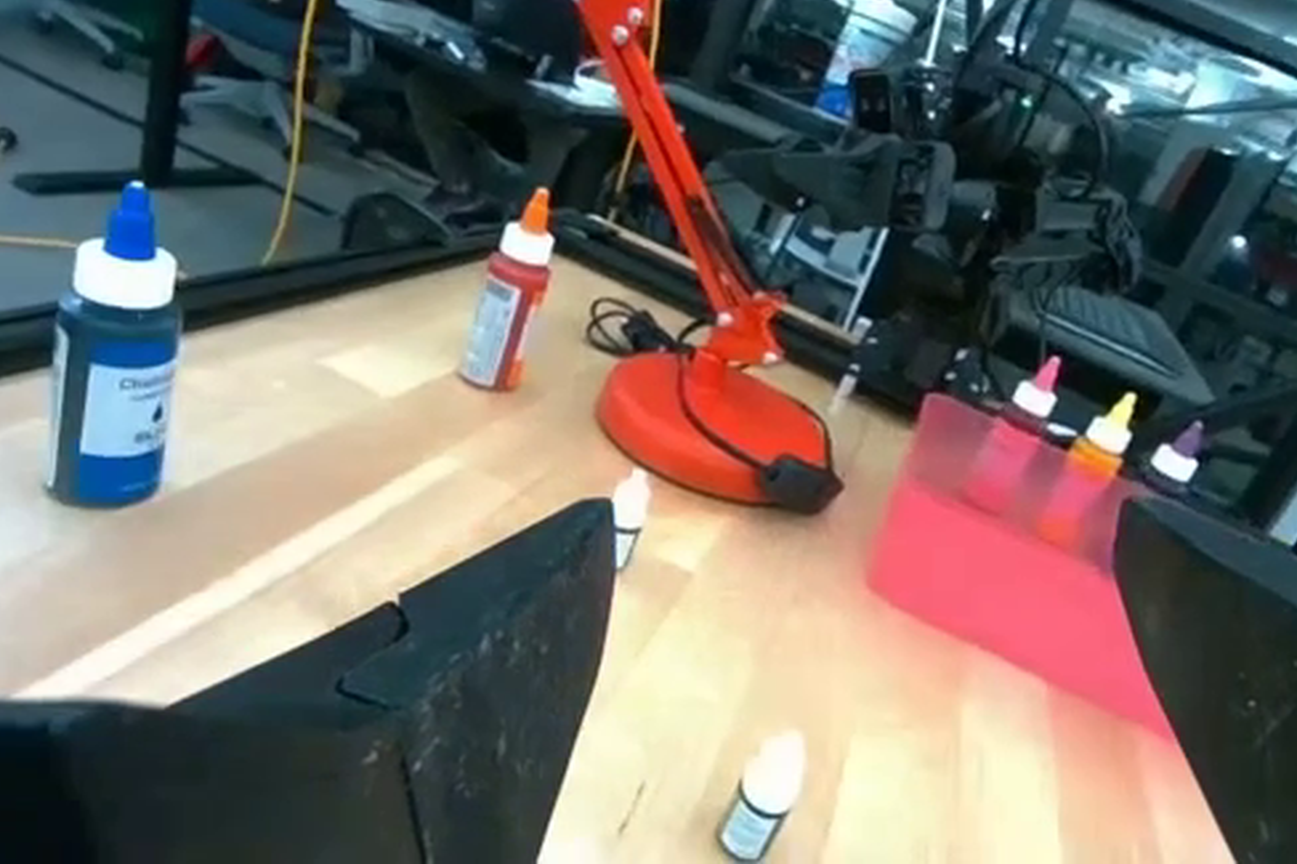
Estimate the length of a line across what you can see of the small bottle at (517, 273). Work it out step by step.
Actual span ≈ 11.8 cm
Endpoints: (485, 385), (542, 189)
Span in the image = sqrt((542 - 485)^2 + (385 - 189)^2) = 204 px
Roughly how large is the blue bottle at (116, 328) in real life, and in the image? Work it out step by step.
Actual span ≈ 11.7 cm
Endpoints: (104, 507), (127, 186)
Span in the image = sqrt((127 - 104)^2 + (507 - 186)^2) = 322 px
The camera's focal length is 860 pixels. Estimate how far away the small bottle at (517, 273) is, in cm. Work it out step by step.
Depth = focal length * actual span / span in the image = 860 * 11.8 / 204 = 49.7 cm
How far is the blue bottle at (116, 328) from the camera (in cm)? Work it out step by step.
Depth = focal length * actual span / span in the image = 860 * 11.7 / 322 = 31.2 cm
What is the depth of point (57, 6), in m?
3.29
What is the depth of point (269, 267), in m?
0.50
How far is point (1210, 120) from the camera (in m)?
3.31
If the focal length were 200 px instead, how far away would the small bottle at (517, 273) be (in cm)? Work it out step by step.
Depth = focal length * actual span / span in the image = 200 * 11.8 / 204 = 11.6 cm
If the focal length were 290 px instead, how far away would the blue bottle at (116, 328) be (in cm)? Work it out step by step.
Depth = focal length * actual span / span in the image = 290 * 11.7 / 322 = 10.5 cm
